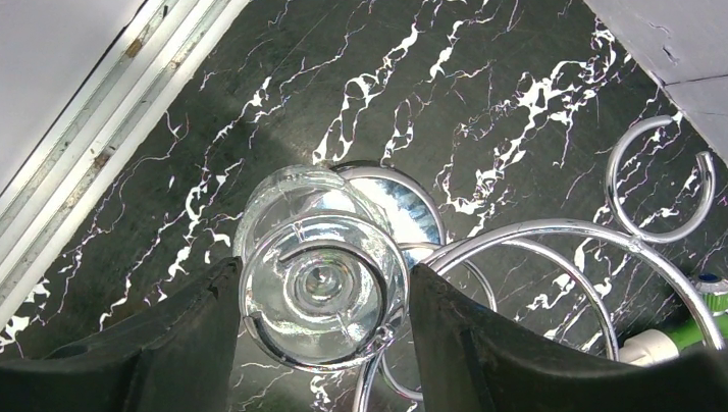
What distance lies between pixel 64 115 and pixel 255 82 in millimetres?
177

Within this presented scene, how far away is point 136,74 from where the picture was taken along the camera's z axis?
1.168 feet

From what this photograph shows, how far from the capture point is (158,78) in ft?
1.14

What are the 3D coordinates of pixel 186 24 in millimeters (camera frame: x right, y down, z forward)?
(-146, -148, 353)

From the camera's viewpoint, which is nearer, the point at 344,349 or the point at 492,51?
the point at 344,349

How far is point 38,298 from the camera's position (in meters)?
0.34

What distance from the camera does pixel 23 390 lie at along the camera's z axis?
0.137 feet

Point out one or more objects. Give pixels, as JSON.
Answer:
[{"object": "clear wine glass", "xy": [320, 290]}, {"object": "chrome wire rack", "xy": [560, 226]}]

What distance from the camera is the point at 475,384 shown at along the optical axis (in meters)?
0.08

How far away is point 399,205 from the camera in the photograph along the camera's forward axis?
1.240ft

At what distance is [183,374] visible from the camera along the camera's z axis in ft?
0.27

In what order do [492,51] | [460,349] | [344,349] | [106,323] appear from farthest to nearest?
[492,51] > [106,323] > [344,349] > [460,349]

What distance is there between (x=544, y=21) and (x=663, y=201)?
0.733 feet

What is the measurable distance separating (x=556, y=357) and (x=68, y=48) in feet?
1.17

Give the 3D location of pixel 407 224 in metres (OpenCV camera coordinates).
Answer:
(0.036, 0.016, 0.382)

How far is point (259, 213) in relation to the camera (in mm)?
164

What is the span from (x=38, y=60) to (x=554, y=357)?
1.097ft

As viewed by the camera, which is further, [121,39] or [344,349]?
[121,39]
